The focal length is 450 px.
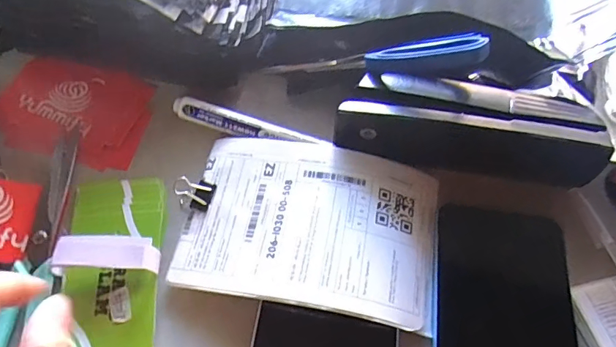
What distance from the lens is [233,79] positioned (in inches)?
12.63

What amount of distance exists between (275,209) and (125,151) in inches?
4.50

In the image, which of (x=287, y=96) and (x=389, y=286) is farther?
(x=287, y=96)

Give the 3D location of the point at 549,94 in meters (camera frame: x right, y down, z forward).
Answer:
(0.152, -0.049, 0.280)

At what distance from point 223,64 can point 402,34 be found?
0.425ft

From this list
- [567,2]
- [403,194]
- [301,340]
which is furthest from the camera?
[301,340]

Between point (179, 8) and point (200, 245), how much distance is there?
0.496 feet

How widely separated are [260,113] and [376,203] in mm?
111

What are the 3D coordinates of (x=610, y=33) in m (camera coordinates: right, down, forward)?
(0.199, -0.092, 0.292)

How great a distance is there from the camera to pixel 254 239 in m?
0.260

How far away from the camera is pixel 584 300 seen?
0.827 feet

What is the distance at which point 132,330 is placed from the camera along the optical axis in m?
0.243

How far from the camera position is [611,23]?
296 mm

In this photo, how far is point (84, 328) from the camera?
241 mm

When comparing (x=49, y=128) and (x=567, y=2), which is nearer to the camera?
(x=49, y=128)

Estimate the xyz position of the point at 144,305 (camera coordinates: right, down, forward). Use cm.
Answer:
(-9.1, 7.3, 24.9)

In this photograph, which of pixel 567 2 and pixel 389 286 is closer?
pixel 389 286

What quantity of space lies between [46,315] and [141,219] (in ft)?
0.265

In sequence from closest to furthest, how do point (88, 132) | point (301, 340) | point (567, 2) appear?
point (88, 132), point (567, 2), point (301, 340)

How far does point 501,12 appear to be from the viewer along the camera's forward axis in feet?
1.151

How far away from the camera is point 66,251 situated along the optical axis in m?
0.248

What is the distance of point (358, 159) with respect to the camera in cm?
28.3
